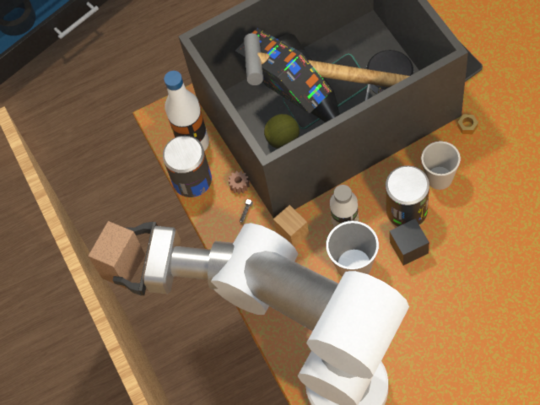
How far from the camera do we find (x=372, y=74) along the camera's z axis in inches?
83.24

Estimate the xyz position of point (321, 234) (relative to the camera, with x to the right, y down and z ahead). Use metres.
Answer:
(0.091, 0.057, 2.175)

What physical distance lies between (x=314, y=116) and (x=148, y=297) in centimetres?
103.4

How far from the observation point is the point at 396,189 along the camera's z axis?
207.7 centimetres

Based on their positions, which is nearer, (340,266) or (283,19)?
(340,266)

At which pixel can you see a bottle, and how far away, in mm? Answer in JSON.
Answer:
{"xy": [343, 206], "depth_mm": 2078}

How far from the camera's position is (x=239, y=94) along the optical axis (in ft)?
7.580

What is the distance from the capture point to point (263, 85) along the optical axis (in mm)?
2313

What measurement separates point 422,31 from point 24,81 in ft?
5.205

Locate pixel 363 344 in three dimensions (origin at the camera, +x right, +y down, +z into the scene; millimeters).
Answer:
(127, 194, 1658)

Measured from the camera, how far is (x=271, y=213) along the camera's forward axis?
2191 mm

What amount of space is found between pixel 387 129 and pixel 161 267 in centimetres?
46.9

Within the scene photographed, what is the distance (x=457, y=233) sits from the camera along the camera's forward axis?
215.1 centimetres

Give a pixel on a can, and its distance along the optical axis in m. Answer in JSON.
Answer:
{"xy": [187, 166], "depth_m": 2.133}

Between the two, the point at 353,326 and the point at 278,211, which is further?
the point at 278,211

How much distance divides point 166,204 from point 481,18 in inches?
46.17

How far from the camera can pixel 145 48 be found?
3436mm

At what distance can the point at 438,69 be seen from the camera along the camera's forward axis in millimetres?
2046

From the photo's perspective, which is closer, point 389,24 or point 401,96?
point 401,96
